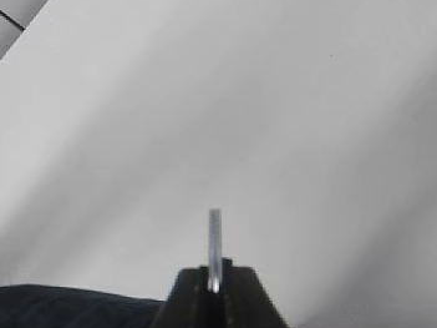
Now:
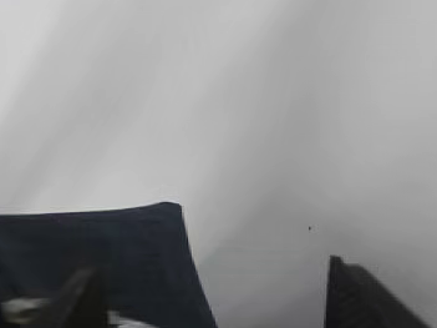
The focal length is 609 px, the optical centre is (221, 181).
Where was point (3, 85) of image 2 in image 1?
[78, 90]
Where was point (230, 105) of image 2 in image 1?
[364, 161]
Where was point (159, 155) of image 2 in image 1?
[272, 198]
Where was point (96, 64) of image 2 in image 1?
[195, 88]
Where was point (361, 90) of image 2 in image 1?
out of view
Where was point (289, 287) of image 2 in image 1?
out of view
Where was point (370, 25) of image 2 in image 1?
out of view
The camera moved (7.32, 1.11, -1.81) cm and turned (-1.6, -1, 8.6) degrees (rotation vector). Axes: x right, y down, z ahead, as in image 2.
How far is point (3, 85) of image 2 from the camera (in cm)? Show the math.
Match in image 1: (78, 90)
Lens distortion: small
With the camera's turn undone = (78, 90) rotated by (1.6, 1, -8.6) degrees = (75, 95)
Disparity in x = 75 - 3 = 72 px
Pixels from centre = 75 - 221 = -146 px
Depth = (focal length * move right - pixels from centre * move ahead) / disparity = (609 * 7.32 - (-146) * (-1.81)) / 72 = (4457.88 - 264.26) / 72 = 4193.62 / 72 = 58.2 cm
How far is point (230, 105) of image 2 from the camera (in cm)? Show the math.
Match in image 1: (364, 161)
Lens distortion: small
With the camera's turn undone = (364, 161) rotated by (1.6, 1, -8.6) degrees = (370, 122)
Disparity in x = 370 - 230 = 140 px
Pixels from centre = 370 - 221 = 149 px
Depth = (focal length * move right - pixels from centre * move ahead) / disparity = (609 * 7.32 - 149 * (-1.81)) / 140 = (4457.88 - (-269.69)) / 140 = 4727.57 / 140 = 33.8 cm
